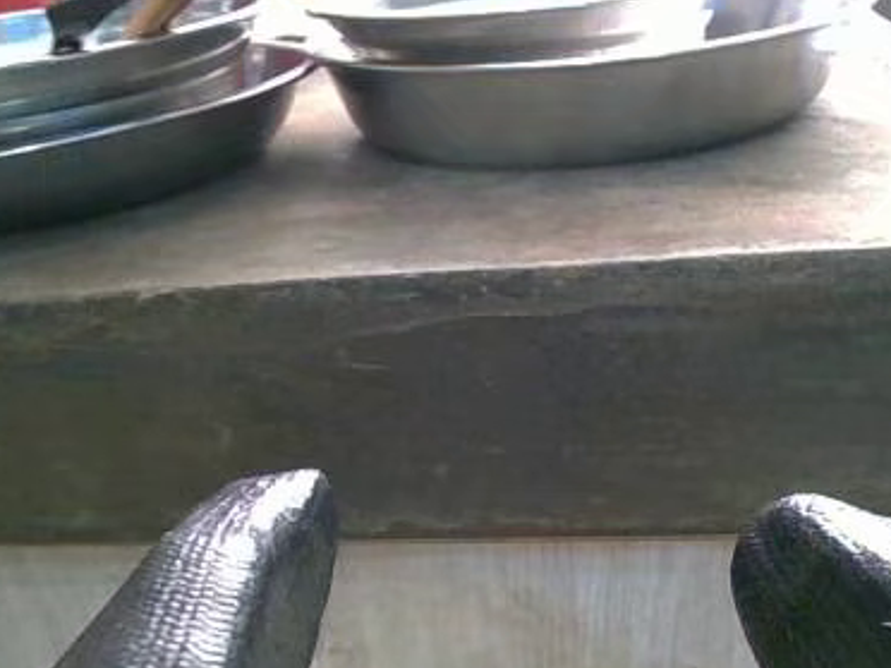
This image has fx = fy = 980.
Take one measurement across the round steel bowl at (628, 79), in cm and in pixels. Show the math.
Actual size ≈ 14.6 cm
Edge pixels: (354, 120), (830, 49)
Size in the image = √((830 − 354)² + (120 − 49)²) = 481 px
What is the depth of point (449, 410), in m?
0.243
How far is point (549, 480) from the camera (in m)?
0.251
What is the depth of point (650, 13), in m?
0.269
